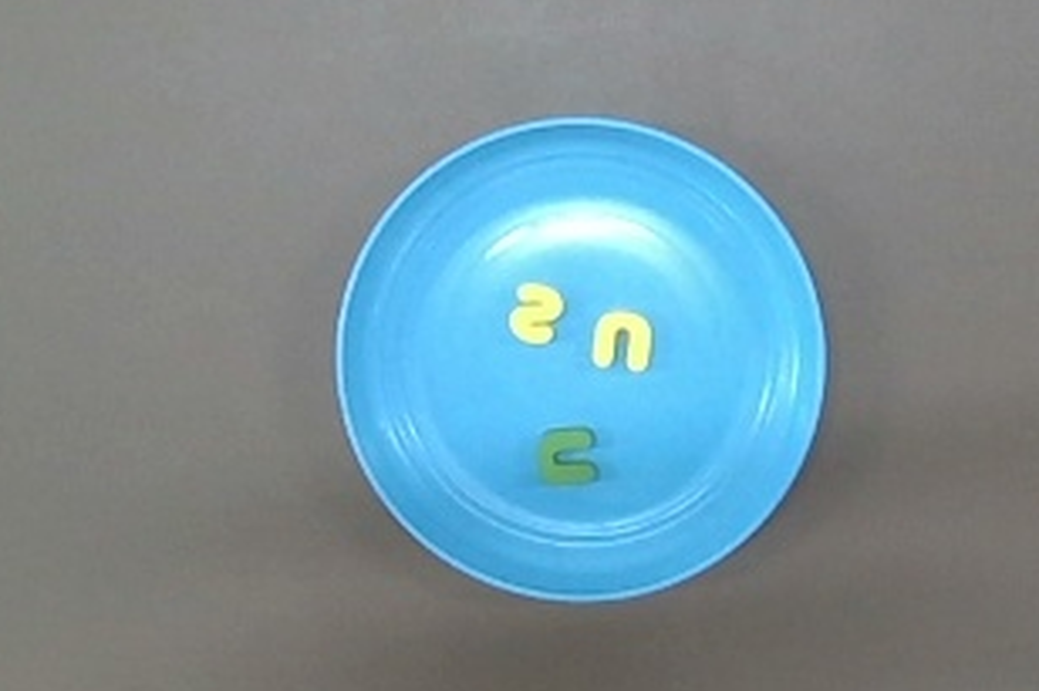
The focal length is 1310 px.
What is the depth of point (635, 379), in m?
0.55
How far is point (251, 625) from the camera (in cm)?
56.8
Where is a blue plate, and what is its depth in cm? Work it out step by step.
Pixel: (581, 332)
Edges: (339, 360), (824, 360)
Span in pixels = 824 - 339 = 485 px
Actual span: about 19.7 cm
Depth = focal length * actual span / span in pixels = 1310 * 19.7 / 485 = 53.2 cm
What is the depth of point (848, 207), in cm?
54.5
